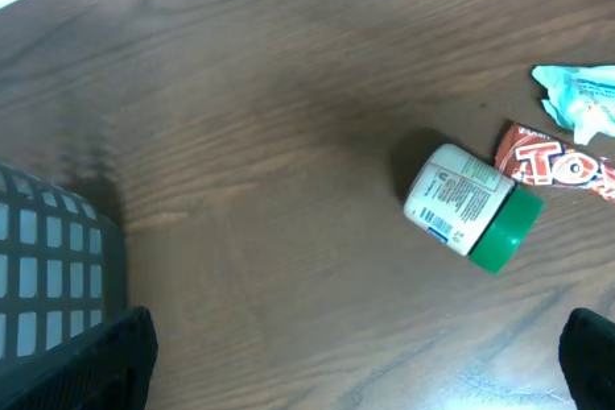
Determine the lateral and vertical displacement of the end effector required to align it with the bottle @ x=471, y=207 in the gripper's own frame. The gripper should go 8.0 cm right and 7.1 cm down.
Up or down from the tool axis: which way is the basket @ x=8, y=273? To aim directly at the basket @ x=8, y=273, the end effector must shift, in its own frame, down.
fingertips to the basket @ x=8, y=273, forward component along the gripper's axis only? 14.1 cm along the approach axis.
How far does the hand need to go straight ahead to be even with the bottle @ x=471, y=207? 18.1 cm or so.
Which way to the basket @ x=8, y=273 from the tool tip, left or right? My answer: left.
